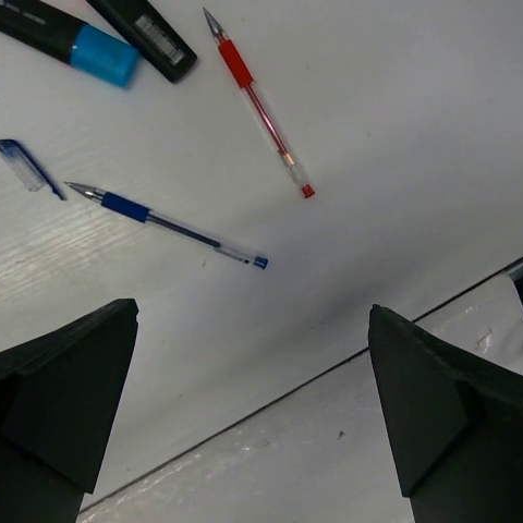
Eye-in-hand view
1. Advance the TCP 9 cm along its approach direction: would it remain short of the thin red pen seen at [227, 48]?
Yes.
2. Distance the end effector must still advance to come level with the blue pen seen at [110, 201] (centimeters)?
Roughly 11.8 cm.
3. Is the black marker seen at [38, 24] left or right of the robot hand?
Left.
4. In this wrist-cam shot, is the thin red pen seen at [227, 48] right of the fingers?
No.
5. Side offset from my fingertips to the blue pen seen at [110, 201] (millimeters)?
93 mm to the left.
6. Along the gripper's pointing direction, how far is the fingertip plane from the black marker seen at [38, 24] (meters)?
Roughly 0.179 m.
